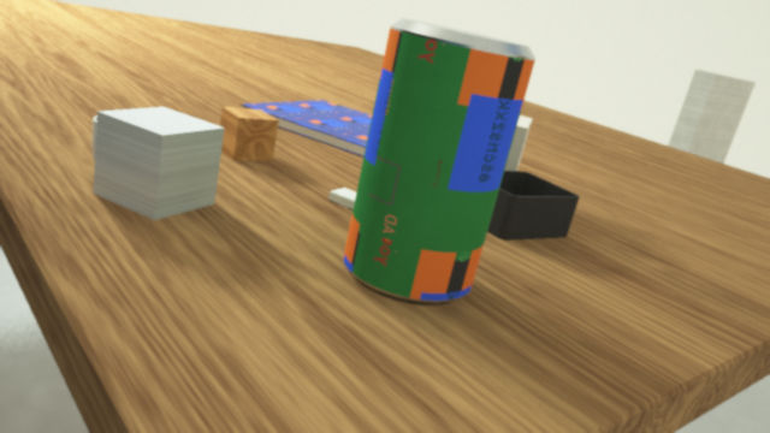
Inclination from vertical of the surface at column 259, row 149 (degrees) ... 0
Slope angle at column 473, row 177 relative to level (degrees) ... 90
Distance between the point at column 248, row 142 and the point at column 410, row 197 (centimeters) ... 21.4
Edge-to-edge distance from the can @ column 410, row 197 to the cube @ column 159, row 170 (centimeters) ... 8.9
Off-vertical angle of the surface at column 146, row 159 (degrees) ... 0
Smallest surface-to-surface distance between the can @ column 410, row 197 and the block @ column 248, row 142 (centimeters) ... 15.7
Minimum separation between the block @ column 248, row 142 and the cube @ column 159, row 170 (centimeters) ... 8.0
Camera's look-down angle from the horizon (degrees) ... 19
